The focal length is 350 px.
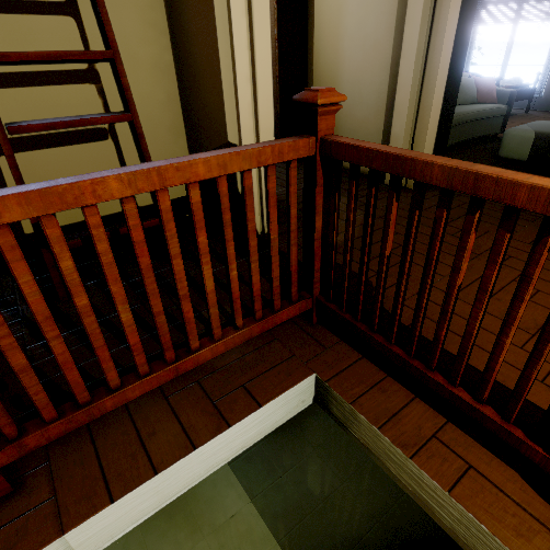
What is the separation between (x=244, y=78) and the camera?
2.15 m

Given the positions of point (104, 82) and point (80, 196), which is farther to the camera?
point (104, 82)

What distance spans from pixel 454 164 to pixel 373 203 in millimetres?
338

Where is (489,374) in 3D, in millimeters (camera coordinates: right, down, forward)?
(689, 317, 1106)

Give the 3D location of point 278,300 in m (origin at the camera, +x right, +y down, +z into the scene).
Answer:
(0.02, 0.12, 1.63)

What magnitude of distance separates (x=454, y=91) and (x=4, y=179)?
3.77 meters

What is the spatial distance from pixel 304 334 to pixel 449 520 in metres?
0.91

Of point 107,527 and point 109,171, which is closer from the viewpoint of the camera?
point 109,171

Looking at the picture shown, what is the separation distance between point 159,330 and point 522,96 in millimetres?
8725

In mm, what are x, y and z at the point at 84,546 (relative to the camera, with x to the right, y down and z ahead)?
(-601, 862, 1150)

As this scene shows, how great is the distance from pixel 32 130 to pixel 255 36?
1.34m

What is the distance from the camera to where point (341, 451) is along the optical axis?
4350mm

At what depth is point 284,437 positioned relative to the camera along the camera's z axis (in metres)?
4.55

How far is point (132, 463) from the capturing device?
1251 mm

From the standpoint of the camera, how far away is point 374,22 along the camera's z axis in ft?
10.7

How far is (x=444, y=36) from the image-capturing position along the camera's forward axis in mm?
2788

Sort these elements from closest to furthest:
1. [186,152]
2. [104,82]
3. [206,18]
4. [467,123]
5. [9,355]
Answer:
[9,355] → [206,18] → [104,82] → [186,152] → [467,123]

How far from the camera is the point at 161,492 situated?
127cm

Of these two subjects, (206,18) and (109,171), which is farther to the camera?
(206,18)

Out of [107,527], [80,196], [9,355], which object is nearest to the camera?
[80,196]

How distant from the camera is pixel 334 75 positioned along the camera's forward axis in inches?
152

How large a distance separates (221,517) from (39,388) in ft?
11.5

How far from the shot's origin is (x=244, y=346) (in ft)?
5.62
